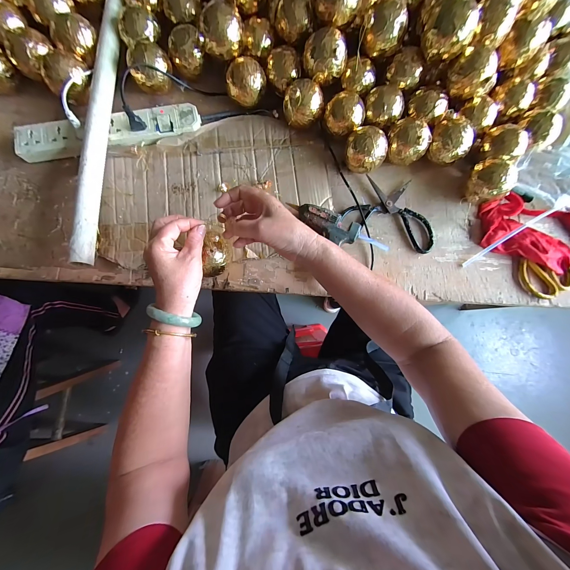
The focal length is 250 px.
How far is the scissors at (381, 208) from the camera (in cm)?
47.2
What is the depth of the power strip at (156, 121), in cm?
45.0
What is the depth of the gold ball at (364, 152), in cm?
45.5
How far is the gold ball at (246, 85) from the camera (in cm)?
46.2
